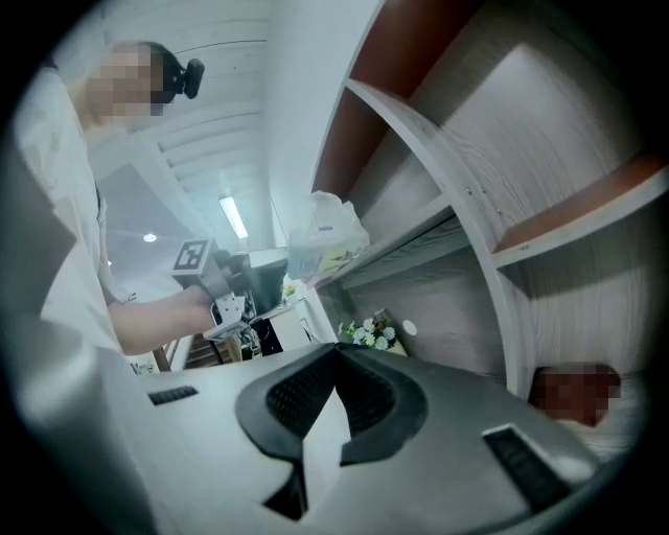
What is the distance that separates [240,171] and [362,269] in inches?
89.15

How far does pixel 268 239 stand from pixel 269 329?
99.61 inches

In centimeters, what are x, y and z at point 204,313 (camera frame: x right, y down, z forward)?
(-18.3, 6.9, 17.9)

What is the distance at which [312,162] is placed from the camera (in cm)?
62.0

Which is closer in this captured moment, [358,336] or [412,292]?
[412,292]

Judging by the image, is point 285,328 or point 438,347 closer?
point 438,347

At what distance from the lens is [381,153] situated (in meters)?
0.300

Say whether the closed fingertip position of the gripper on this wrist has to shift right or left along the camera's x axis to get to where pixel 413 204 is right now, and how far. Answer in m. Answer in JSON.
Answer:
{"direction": "right", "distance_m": 0.163}

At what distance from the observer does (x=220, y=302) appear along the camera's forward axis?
7.28 inches

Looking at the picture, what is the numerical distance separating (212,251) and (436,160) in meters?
0.296

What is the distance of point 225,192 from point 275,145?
1471 millimetres

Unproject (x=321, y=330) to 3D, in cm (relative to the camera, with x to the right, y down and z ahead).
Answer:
(-15.8, 77.7, 176.5)

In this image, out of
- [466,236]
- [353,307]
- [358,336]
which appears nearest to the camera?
[466,236]

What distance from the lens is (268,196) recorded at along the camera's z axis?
93.18 inches

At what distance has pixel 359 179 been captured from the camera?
395 millimetres

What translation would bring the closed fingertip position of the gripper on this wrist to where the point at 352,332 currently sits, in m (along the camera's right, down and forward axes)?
(0.064, 0.164, 0.370)

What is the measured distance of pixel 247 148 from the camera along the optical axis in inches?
60.01

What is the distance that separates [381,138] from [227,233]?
134.41 inches

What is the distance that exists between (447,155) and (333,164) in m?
0.236

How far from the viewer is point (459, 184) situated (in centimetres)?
11.7

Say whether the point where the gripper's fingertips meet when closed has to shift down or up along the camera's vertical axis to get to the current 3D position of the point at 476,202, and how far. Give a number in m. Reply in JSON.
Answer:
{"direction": "up", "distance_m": 0.116}

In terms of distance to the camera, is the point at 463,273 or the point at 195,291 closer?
the point at 195,291

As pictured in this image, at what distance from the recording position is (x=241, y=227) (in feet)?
7.841

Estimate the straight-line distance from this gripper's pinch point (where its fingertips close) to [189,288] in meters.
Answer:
0.214

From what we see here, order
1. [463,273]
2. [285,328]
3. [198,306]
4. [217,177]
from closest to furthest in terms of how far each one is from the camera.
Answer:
[198,306], [463,273], [285,328], [217,177]

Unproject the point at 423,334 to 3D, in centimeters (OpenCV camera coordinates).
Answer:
(23.5, 18.6, 36.5)

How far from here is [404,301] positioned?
401 millimetres
